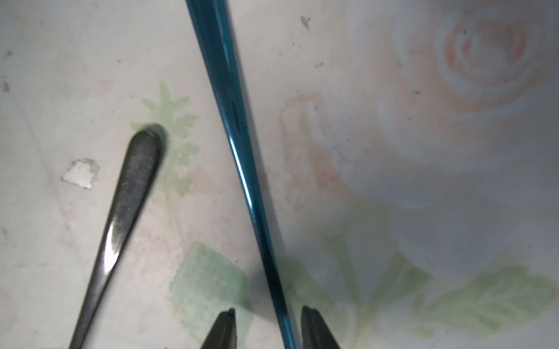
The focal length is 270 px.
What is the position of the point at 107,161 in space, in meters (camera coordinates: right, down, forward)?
(-0.060, -0.004, 0.089)

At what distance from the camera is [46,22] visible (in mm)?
77

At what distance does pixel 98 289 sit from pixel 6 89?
0.072 metres

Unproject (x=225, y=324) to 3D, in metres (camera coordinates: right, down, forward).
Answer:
(-0.017, 0.042, 0.081)

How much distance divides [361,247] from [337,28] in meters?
0.075

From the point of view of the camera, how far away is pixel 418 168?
10.3 centimetres

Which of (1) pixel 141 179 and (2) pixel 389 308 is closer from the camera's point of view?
(1) pixel 141 179

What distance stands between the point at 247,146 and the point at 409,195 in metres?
0.063

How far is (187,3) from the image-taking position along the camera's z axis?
0.263ft

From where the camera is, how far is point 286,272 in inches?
4.21

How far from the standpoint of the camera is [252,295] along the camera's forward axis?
0.108m

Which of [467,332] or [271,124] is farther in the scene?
[467,332]

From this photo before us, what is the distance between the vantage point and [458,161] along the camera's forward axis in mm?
104

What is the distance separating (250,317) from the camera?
0.361 ft

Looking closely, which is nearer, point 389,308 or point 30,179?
point 30,179

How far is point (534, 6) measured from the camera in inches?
3.66

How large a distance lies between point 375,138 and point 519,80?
5.3 centimetres
